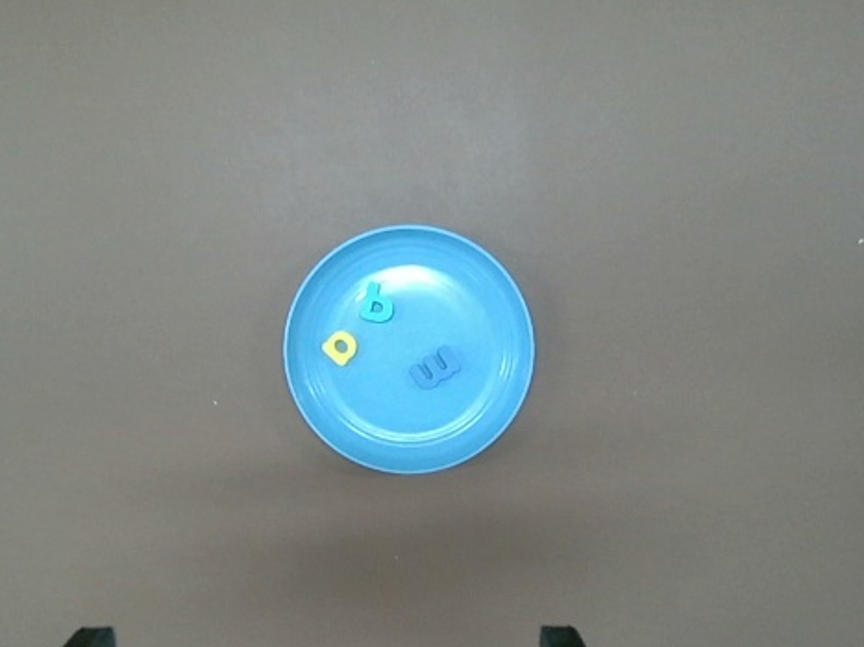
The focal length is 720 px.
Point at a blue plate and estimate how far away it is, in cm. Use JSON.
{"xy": [409, 335], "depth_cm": 58.1}
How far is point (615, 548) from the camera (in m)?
0.60
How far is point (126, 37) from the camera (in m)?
0.57
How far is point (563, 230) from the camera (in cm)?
57.2
